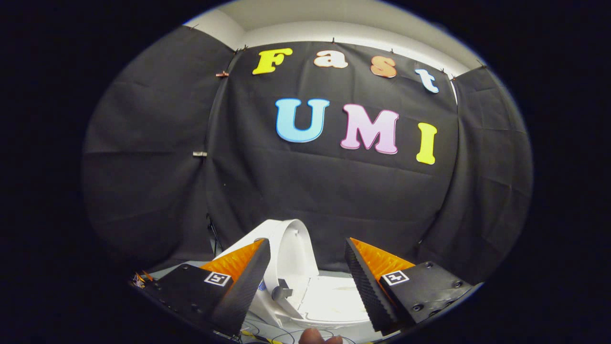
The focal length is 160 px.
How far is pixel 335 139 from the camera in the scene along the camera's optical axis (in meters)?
0.887

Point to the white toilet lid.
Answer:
(293, 248)

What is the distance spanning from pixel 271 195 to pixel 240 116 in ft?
2.140

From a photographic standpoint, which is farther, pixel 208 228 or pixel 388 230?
pixel 208 228

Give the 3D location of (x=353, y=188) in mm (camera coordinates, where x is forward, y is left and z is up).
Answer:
(906, -263, -69)

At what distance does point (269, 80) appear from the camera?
0.884 meters

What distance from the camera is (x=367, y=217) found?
36.22 inches

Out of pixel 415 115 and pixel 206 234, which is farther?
pixel 206 234

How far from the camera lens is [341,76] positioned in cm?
83.4

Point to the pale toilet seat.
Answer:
(334,300)

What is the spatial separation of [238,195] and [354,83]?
119.3 cm

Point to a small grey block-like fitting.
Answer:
(281, 290)

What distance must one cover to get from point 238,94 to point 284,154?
2.147ft

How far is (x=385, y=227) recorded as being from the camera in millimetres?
917

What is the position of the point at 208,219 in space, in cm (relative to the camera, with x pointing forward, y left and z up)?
(102.5, 81.3, -37.4)

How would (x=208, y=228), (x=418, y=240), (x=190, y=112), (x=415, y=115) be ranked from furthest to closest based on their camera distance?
(x=208, y=228) → (x=418, y=240) → (x=415, y=115) → (x=190, y=112)

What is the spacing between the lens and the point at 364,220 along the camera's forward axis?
926mm

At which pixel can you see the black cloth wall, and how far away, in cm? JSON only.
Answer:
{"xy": [334, 191], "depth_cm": 92.3}

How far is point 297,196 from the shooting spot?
0.957m

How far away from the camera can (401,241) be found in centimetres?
92.4

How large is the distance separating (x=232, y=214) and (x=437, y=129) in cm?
169.0
